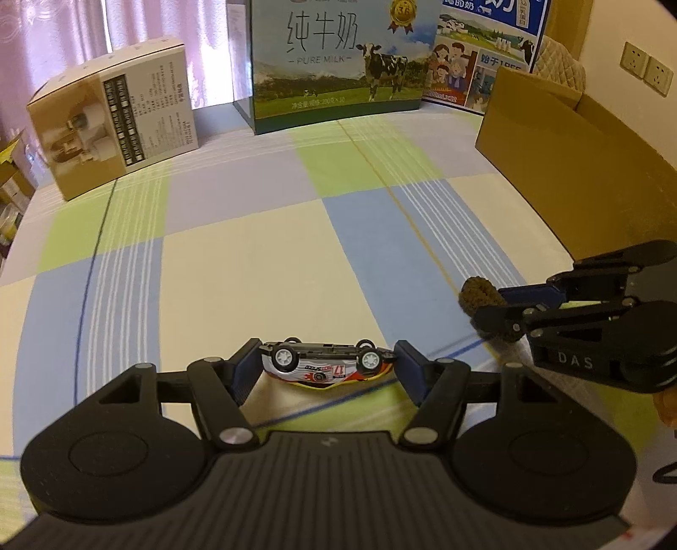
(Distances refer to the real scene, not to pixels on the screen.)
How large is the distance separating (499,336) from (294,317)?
0.152 metres

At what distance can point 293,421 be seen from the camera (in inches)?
6.66

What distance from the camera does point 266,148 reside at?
0.344 m

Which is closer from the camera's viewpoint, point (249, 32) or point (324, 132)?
point (249, 32)

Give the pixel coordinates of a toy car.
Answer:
(323, 367)

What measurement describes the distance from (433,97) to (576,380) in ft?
1.635

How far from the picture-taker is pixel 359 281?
23.6cm

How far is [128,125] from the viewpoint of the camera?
0.263 metres

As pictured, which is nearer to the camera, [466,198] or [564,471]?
[564,471]

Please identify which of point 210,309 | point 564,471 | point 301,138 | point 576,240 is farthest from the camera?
point 301,138

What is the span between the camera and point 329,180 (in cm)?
31.1

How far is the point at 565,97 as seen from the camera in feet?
1.081

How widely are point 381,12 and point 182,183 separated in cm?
32.3

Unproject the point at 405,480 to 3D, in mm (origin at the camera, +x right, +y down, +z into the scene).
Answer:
(14, 38, 49)

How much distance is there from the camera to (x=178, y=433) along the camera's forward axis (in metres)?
0.058

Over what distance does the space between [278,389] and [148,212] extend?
0.211m

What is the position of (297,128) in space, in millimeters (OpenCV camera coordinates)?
(-42, -189, 381)

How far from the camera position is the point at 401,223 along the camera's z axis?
27.9 centimetres

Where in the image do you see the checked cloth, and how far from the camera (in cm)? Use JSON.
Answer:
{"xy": [237, 270], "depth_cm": 23.3}
